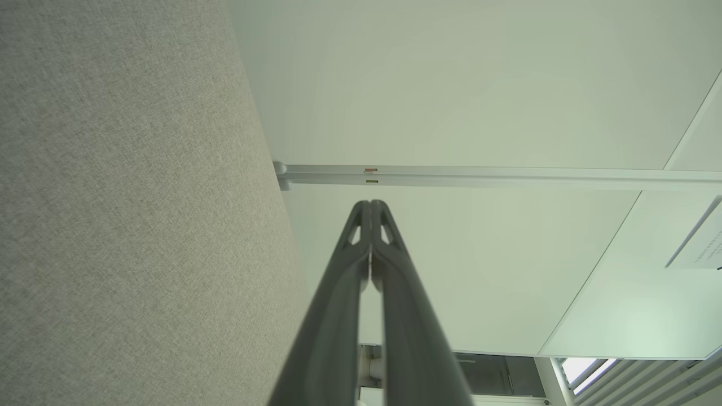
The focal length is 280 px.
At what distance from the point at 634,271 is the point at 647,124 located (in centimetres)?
39.9

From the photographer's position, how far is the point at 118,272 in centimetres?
17.6

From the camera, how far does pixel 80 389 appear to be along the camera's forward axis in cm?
14.9

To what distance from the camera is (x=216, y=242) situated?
27.9 cm

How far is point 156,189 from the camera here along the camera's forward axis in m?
0.207

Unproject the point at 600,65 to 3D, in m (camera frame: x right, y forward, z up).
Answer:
(0.455, 0.497, 0.245)

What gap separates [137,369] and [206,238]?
113 millimetres

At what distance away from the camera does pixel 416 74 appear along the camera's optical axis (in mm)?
504

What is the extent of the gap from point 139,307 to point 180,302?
0.039m

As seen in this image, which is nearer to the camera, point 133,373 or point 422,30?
point 133,373

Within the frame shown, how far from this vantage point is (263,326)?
374 mm

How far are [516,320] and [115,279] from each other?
0.988 metres

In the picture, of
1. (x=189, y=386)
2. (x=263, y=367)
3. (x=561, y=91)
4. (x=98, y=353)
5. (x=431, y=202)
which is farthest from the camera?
(x=431, y=202)

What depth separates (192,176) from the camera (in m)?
0.247

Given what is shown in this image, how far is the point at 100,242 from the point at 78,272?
0.068 ft

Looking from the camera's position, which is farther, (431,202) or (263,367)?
(431,202)

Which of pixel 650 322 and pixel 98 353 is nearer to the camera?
pixel 98 353

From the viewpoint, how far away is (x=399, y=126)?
565 mm

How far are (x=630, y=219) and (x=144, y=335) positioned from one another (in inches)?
34.75

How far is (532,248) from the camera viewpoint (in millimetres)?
687

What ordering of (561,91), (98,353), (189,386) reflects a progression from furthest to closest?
(561,91)
(189,386)
(98,353)

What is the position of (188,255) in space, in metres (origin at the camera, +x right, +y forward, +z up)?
(-0.152, 0.239, -0.055)

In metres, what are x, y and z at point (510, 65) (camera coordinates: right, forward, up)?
(0.260, 0.468, 0.224)
